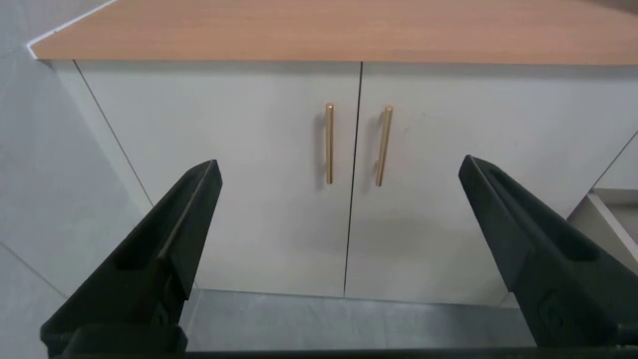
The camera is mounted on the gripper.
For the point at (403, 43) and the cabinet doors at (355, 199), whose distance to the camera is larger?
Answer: Of the two, the point at (403, 43) and the cabinet doors at (355, 199), the farther is the cabinet doors at (355, 199).
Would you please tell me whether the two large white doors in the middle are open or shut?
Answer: The two white doors are shut.
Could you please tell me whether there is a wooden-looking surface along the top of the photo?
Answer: Yes, there is a wooden-looking surface along the top.
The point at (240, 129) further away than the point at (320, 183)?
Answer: nope
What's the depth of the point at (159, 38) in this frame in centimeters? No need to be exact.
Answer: The camera is separated from the point at (159, 38) by 43cm.
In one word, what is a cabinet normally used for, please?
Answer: Storage
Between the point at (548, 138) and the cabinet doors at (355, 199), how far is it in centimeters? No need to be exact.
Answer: The distance separating the cabinet doors at (355, 199) and the point at (548, 138) is roughly 31cm.
